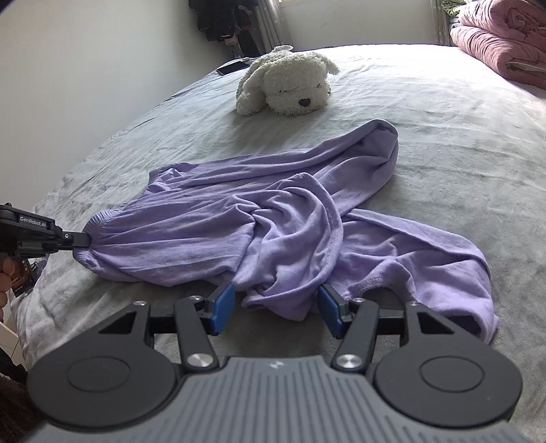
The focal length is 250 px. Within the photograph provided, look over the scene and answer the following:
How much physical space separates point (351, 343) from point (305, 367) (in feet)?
0.057

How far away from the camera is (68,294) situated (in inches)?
9.79

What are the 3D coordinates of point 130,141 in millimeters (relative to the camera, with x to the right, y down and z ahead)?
(-472, -279, 706)

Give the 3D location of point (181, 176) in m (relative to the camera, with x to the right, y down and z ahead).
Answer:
(-0.134, -0.072, 0.345)

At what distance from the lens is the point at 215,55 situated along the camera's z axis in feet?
6.797

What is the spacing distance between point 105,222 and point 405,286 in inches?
11.88

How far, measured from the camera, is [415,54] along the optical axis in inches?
27.83

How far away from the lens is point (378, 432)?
33 millimetres

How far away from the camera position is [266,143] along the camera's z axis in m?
0.370

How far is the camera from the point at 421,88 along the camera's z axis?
41.5 cm

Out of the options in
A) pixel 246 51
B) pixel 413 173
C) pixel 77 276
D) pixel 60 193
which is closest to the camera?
pixel 413 173

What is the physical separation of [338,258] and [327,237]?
0.054ft

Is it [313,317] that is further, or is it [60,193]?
[60,193]

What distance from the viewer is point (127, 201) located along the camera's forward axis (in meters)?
0.366

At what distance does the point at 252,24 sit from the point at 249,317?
2679 millimetres

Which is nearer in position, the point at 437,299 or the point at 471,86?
the point at 437,299

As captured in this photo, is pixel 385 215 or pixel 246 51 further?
pixel 246 51

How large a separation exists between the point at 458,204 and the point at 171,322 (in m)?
0.239

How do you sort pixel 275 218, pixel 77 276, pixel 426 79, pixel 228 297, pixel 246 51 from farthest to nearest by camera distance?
pixel 246 51 > pixel 426 79 > pixel 77 276 > pixel 275 218 > pixel 228 297

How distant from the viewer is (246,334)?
0.544ft

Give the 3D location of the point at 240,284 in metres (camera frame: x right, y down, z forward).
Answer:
(-0.021, 0.035, 0.150)

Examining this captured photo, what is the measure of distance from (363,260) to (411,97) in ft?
1.336

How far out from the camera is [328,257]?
0.153 metres
